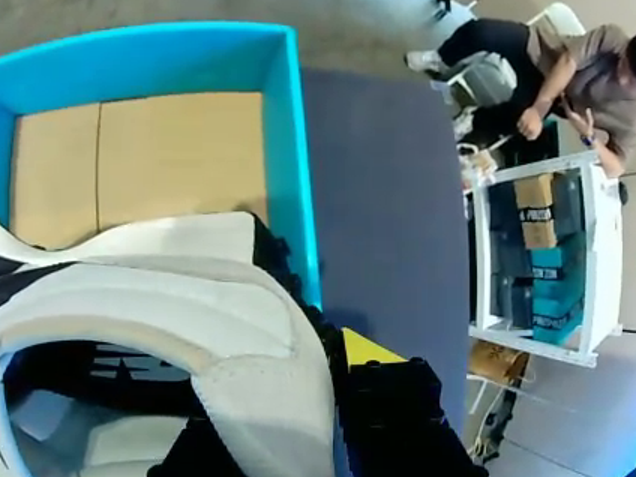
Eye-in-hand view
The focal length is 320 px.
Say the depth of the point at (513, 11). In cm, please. 125.2cm.
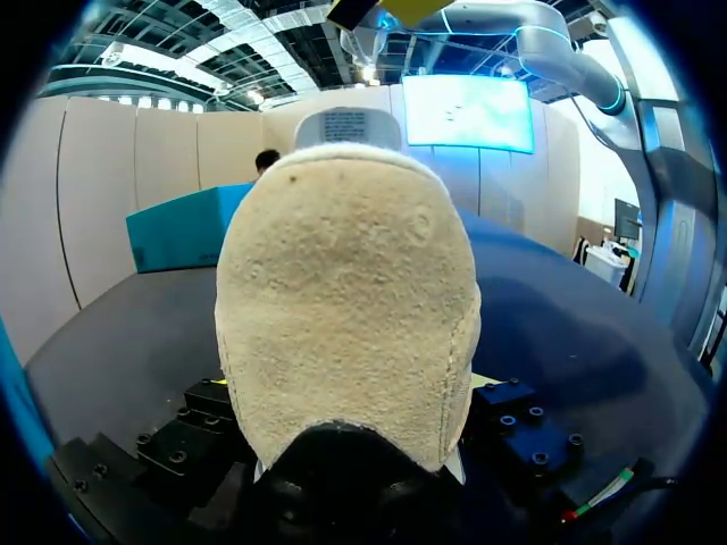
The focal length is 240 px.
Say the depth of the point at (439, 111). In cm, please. 150.9cm.
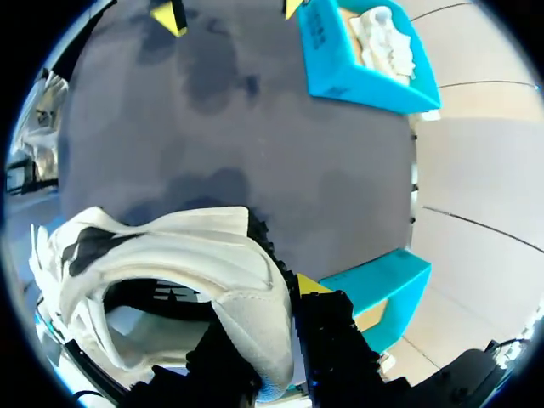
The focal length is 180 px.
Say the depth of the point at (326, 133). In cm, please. 32.6cm.
